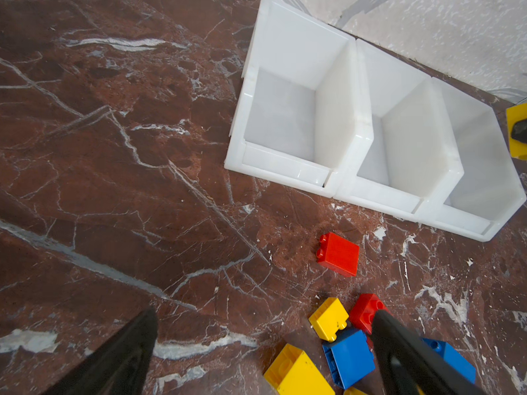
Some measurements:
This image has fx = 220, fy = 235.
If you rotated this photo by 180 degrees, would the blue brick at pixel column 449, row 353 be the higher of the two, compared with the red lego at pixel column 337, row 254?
Yes.

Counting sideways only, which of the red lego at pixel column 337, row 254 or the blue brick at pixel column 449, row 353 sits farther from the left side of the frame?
The blue brick.

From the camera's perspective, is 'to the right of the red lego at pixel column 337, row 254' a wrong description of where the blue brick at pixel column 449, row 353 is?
No.

